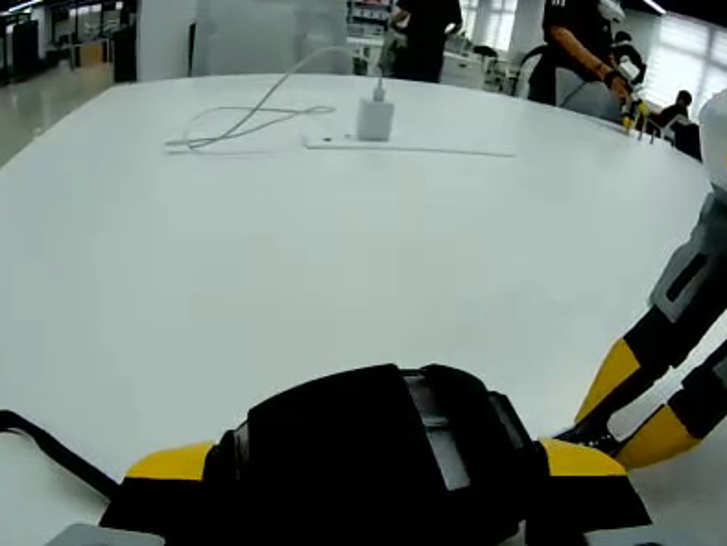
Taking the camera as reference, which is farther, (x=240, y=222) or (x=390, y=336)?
(x=240, y=222)

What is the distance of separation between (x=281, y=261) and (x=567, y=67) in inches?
56.22

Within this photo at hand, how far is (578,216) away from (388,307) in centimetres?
28.3

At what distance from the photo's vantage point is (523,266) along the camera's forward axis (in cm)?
28.6

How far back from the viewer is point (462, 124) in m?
0.64

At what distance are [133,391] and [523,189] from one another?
0.43 meters

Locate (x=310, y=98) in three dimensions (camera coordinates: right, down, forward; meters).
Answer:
(-0.102, -0.324, 0.675)

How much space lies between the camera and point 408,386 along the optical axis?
0.08m

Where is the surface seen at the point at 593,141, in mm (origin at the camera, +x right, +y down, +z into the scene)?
(545, -317, 780)

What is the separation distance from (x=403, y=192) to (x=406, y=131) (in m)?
0.22

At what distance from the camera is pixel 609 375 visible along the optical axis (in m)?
0.15

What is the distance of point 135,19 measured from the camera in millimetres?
3303

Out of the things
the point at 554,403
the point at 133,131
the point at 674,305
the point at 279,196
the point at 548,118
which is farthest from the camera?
the point at 548,118

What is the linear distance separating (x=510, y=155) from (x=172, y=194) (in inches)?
17.89

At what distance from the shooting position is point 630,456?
12.6cm

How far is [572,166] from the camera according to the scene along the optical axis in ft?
1.80

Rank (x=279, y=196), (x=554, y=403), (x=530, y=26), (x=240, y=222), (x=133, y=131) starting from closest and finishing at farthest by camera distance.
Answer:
(x=554, y=403) → (x=240, y=222) → (x=279, y=196) → (x=133, y=131) → (x=530, y=26)

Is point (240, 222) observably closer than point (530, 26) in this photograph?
Yes

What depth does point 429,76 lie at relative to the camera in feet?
7.96

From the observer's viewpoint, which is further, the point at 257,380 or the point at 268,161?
the point at 268,161

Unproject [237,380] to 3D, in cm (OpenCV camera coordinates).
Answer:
(-6.1, 5.1, 17.5)

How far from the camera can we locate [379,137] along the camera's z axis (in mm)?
475

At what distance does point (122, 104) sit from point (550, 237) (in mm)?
771
